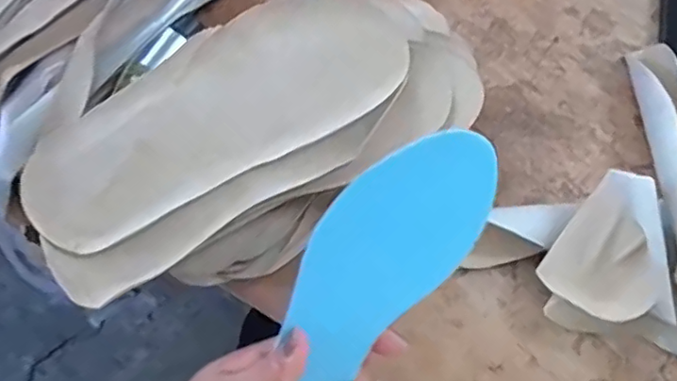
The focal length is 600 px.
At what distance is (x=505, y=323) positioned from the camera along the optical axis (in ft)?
1.32

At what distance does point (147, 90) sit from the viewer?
15.43 inches

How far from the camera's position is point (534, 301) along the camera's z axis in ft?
1.34

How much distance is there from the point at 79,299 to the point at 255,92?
6.21 inches

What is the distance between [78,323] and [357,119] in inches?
38.53

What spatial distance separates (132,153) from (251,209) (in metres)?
0.08

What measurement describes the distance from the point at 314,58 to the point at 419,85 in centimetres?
7.0

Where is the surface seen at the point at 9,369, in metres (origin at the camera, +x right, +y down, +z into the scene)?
(-0.586, 0.327, 1.178)

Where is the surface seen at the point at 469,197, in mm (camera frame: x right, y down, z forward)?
(64, 3, 284)

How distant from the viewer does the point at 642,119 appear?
1.451 ft

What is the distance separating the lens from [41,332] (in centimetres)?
118.2

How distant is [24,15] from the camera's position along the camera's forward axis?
1.601 feet

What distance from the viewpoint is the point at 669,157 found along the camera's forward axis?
40.4cm

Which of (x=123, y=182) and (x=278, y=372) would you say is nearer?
(x=278, y=372)

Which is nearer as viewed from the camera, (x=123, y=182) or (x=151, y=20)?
(x=123, y=182)

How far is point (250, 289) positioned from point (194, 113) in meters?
0.13

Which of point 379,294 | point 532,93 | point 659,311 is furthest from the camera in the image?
point 532,93

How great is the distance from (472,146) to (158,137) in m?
0.21

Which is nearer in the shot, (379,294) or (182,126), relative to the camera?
(379,294)

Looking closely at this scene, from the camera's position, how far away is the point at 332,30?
1.316 ft

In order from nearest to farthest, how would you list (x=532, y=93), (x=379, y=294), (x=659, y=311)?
(x=379, y=294)
(x=659, y=311)
(x=532, y=93)

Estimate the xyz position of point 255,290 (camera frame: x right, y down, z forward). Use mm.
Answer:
(-58, 73, 442)

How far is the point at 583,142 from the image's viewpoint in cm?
45.0
